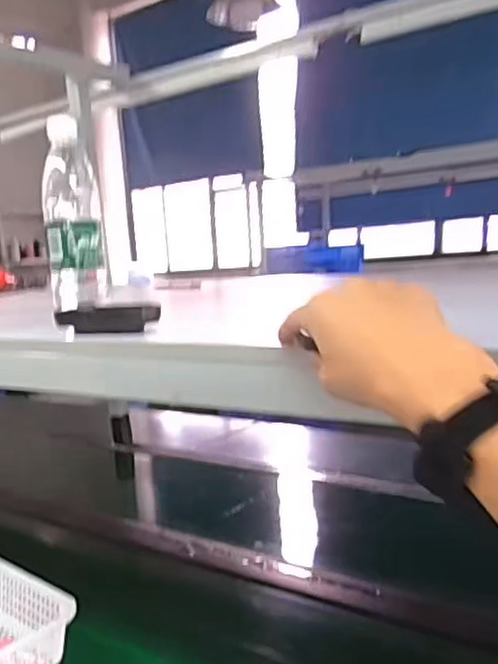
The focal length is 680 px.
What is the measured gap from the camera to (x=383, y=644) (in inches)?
33.27

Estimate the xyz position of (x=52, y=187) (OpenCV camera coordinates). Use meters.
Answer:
(-0.217, -0.149, 0.753)

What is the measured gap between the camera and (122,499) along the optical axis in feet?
5.799

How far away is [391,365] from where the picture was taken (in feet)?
1.221

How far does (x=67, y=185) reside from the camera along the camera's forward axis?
752 millimetres

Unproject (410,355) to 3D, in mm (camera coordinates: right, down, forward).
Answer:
(84, 17, 370)

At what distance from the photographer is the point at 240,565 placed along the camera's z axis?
3.554 feet

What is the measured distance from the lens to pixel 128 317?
2.155 feet

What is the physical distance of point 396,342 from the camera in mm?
382

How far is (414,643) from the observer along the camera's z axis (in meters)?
0.814

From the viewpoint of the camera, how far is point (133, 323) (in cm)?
65.7

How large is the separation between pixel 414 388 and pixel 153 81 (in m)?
1.525

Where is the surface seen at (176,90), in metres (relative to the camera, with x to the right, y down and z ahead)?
(-0.183, -0.552, 1.717)
